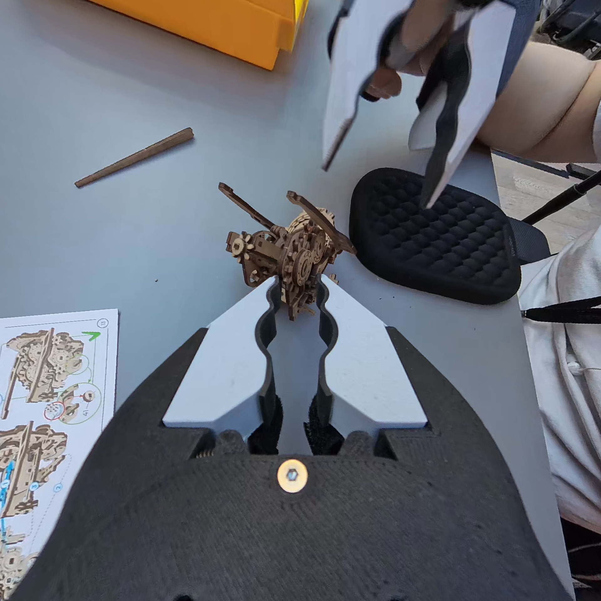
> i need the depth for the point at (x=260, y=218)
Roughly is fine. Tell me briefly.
Roughly 16 cm from the viewpoint.
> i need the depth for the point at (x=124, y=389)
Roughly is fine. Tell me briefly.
Roughly 16 cm from the viewpoint.
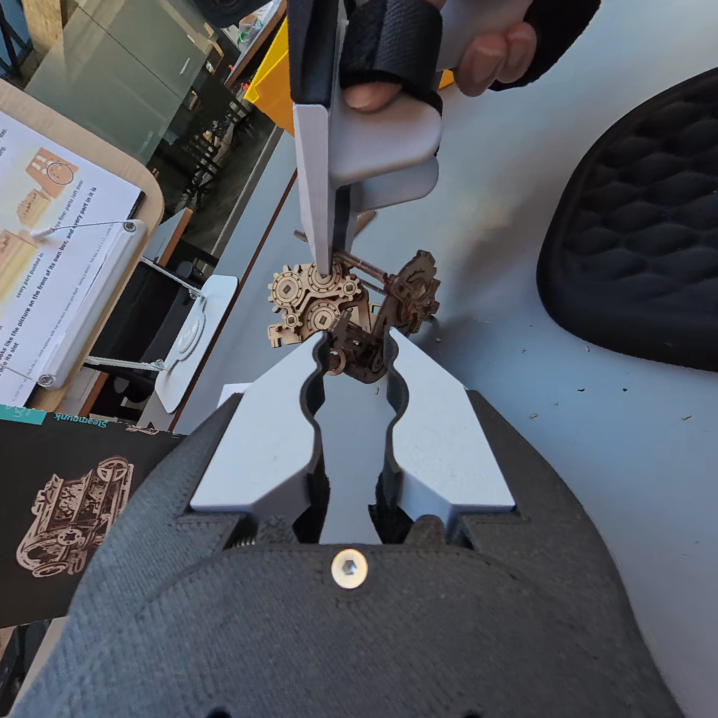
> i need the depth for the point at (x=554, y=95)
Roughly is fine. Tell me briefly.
Roughly 19 cm from the viewpoint.
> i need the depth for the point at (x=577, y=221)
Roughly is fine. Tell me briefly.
Roughly 14 cm from the viewpoint.
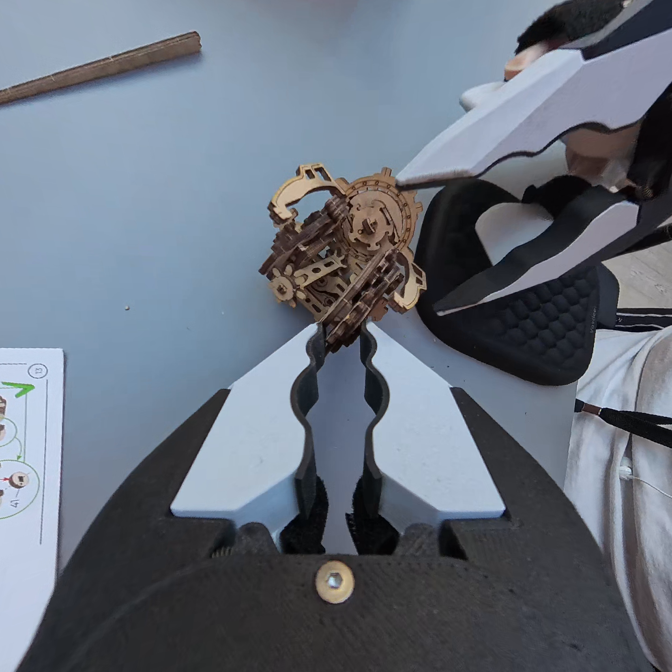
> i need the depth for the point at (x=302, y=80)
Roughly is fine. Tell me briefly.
Roughly 21 cm from the viewpoint.
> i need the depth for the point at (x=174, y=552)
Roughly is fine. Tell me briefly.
Roughly 6 cm from the viewpoint.
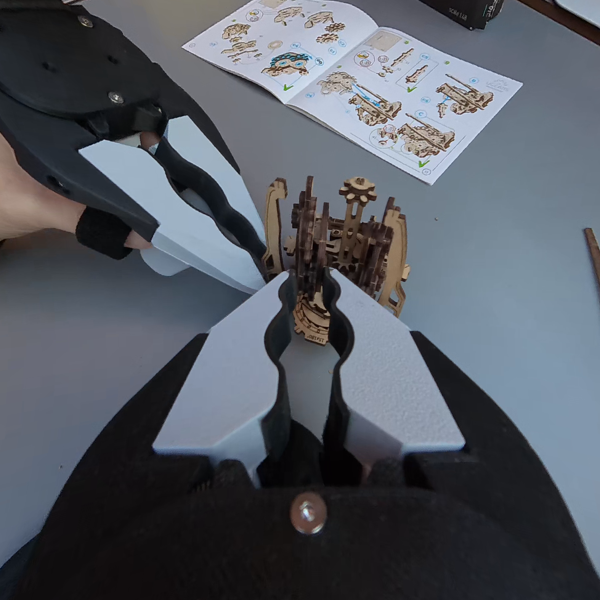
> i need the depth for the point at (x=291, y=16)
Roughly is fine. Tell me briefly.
Roughly 32 cm from the viewpoint.
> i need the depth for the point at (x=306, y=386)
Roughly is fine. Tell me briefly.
Roughly 18 cm from the viewpoint.
